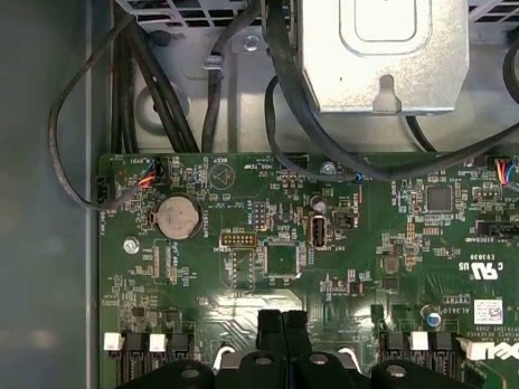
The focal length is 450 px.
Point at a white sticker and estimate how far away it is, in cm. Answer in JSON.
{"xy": [487, 309], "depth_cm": 20.5}
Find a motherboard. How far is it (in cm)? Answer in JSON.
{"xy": [459, 275], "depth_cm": 20.6}
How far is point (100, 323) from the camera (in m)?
0.213
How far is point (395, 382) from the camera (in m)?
0.103
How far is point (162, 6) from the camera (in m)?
0.190
